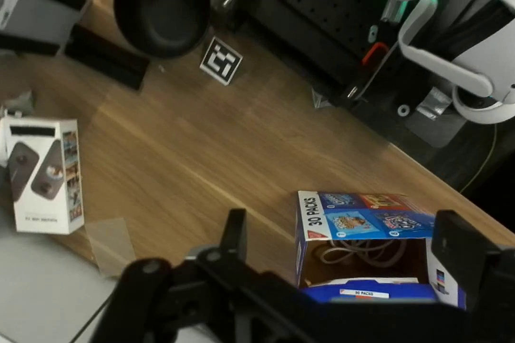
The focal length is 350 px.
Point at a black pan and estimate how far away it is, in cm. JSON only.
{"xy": [162, 25], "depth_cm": 67.1}
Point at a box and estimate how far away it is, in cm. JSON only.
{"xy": [37, 142], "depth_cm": 68.7}
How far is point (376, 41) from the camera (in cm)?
55.4
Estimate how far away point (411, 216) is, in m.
0.594
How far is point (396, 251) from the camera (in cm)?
76.3
